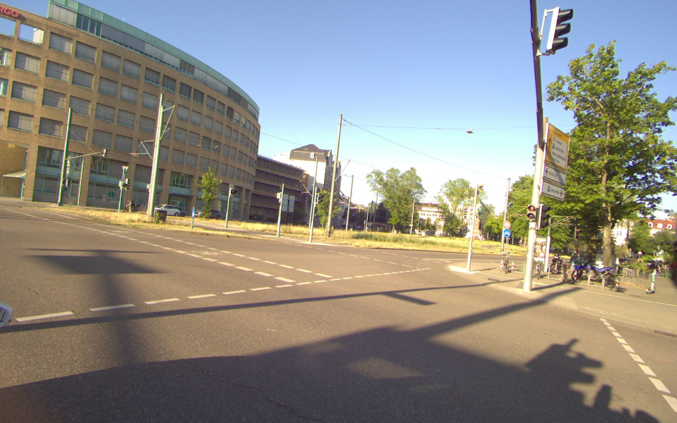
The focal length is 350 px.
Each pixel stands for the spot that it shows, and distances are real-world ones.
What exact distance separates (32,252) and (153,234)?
7.64 meters

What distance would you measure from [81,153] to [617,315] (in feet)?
189

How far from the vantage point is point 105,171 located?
50527mm

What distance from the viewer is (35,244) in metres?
8.80

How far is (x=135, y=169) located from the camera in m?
52.5

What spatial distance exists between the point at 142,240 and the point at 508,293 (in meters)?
13.0

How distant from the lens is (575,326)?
768 centimetres

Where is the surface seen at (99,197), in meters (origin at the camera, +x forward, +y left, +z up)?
(49.22, 34.07, 3.22)

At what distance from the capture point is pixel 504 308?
28.3 ft

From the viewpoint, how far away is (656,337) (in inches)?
305

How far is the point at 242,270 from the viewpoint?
350 inches

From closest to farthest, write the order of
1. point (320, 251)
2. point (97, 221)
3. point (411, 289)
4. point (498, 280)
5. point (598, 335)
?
point (598, 335) < point (411, 289) < point (498, 280) < point (320, 251) < point (97, 221)

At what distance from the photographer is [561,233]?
211 feet

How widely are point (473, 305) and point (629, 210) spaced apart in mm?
33989

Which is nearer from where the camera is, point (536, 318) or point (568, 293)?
point (536, 318)

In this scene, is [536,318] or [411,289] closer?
[536,318]

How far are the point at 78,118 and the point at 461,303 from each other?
5550 cm

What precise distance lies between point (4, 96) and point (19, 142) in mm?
5324

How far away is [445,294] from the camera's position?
31.9ft

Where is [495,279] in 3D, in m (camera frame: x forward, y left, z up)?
(15.99, -7.15, -2.58)

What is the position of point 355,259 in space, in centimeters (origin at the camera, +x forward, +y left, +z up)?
(1608, -73, -172)

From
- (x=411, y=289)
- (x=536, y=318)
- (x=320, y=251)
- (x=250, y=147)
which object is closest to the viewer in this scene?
(x=536, y=318)

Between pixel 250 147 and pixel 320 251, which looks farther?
pixel 250 147
